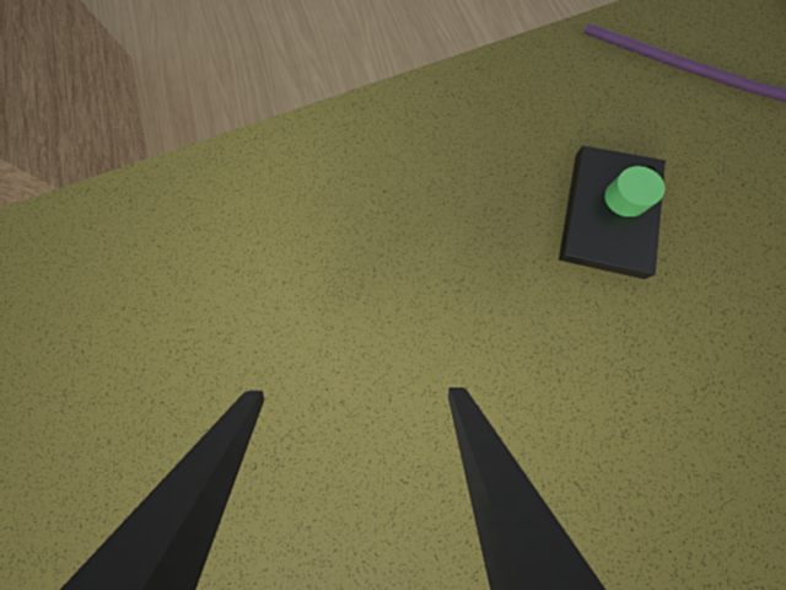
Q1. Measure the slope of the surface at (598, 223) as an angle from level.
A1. 0°

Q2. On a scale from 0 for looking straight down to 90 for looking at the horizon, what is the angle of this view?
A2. 15°

